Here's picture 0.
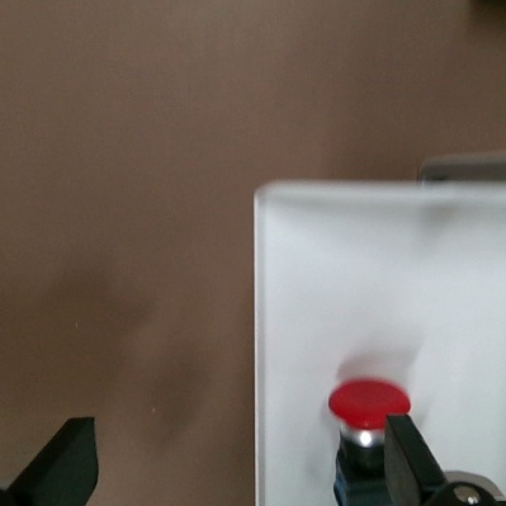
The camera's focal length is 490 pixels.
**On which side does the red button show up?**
Right.

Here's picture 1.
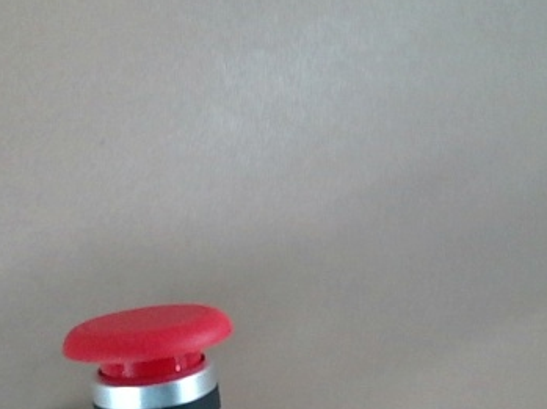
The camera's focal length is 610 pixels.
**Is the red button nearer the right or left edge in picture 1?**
Left.

